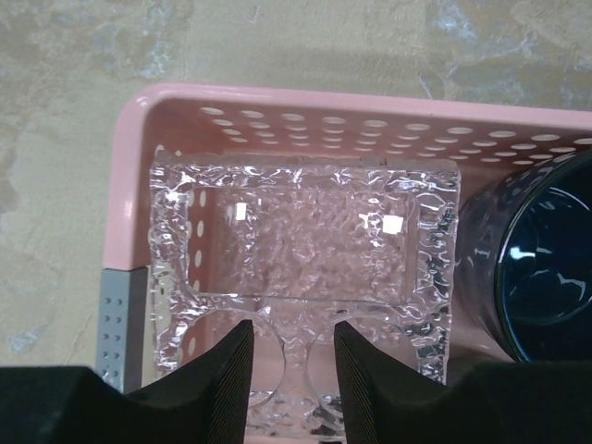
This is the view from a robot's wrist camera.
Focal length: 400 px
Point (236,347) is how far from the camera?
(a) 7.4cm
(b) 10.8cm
(b)
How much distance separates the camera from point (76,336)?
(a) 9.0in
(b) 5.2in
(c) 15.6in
(a)
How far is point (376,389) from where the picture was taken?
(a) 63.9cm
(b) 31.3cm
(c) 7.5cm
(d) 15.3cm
(c)
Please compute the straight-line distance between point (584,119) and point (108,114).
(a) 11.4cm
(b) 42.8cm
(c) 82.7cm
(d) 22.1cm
(d)
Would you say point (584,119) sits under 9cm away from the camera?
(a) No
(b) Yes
(a)
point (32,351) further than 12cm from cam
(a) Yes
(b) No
(a)
